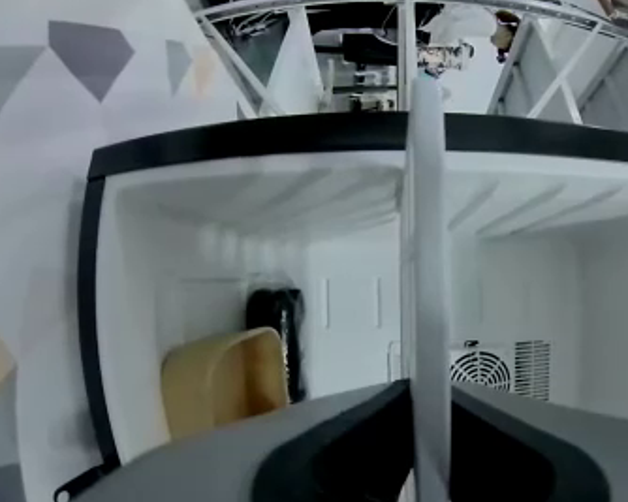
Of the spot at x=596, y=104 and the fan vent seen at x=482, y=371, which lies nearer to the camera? The fan vent seen at x=482, y=371
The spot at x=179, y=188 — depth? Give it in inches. 6 inches
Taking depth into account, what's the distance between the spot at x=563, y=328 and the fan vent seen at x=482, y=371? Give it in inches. 5 inches
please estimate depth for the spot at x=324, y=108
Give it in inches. 47 inches
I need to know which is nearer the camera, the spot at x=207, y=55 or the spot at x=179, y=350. The spot at x=179, y=350
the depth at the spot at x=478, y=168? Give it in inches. 4 inches
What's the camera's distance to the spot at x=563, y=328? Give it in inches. 10 inches
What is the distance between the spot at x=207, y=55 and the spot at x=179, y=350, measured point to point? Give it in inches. 12 inches
